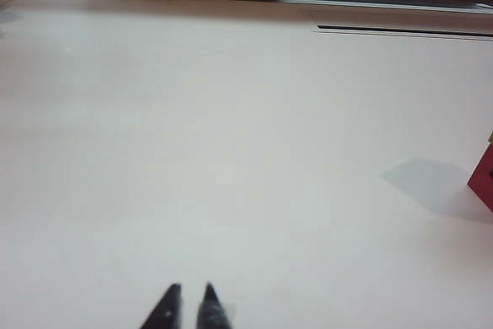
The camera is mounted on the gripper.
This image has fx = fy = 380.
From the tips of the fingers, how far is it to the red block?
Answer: About 312 mm.
